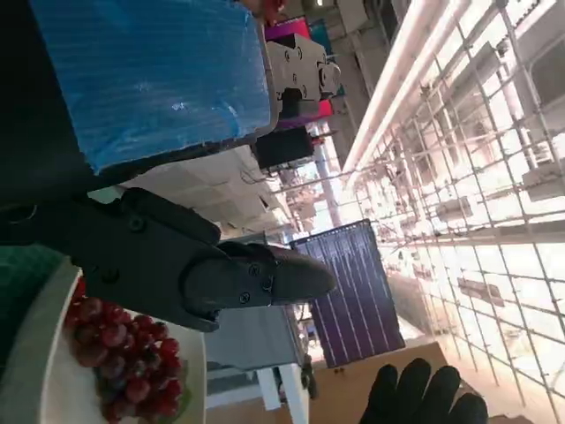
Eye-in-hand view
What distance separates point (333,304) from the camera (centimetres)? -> 147.5 centimetres.
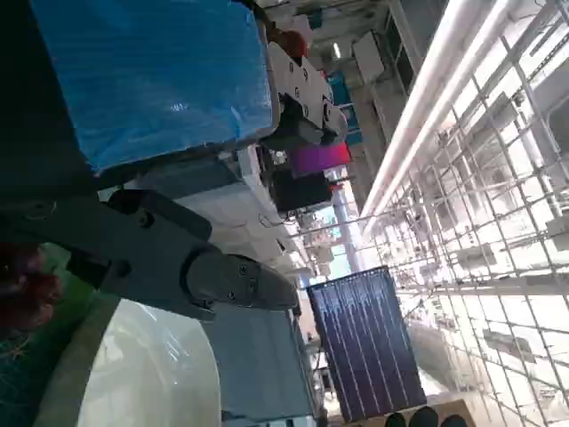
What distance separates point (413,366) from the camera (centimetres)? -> 140.6 centimetres.
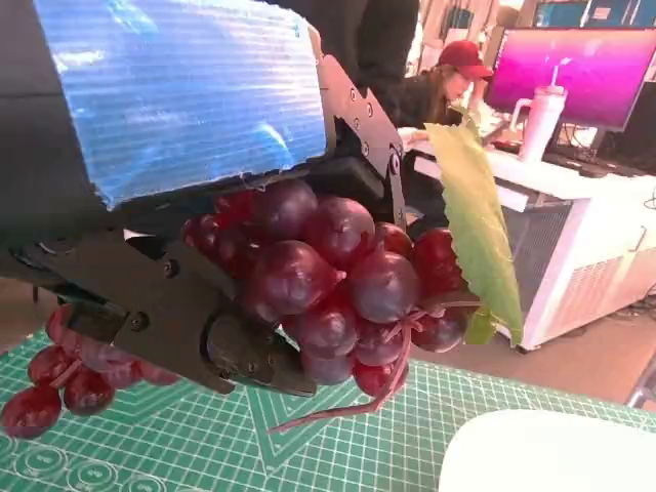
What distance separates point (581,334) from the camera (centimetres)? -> 223.2 centimetres.
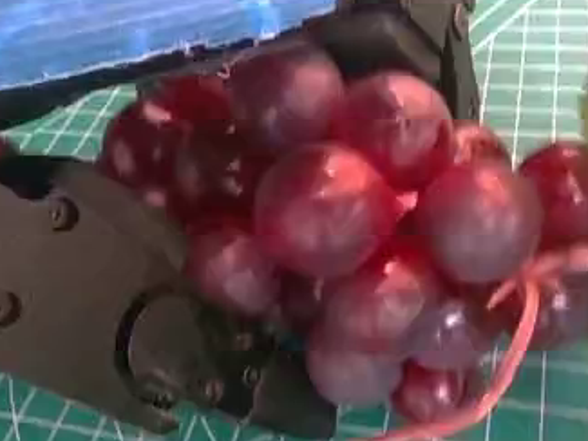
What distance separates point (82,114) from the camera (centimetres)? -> 23.0 centimetres.
